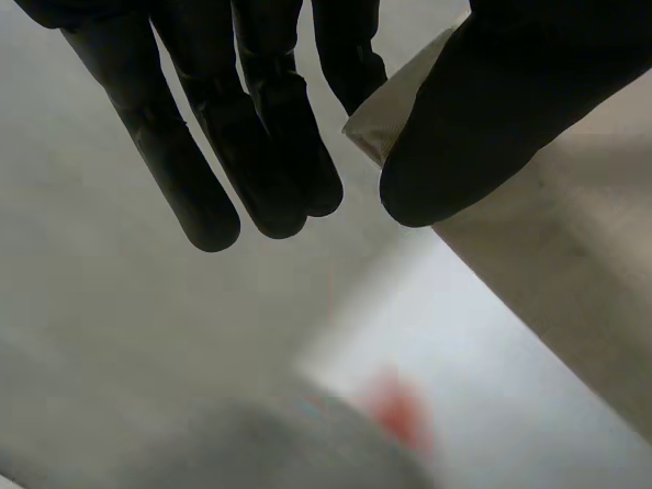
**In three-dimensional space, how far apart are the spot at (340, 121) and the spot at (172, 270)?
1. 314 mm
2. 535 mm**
1.

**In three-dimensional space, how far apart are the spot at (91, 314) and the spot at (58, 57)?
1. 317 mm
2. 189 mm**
1.

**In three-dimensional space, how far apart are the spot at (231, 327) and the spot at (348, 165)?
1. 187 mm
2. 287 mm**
2.

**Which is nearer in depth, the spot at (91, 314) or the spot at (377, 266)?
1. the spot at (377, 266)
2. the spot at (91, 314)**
2.

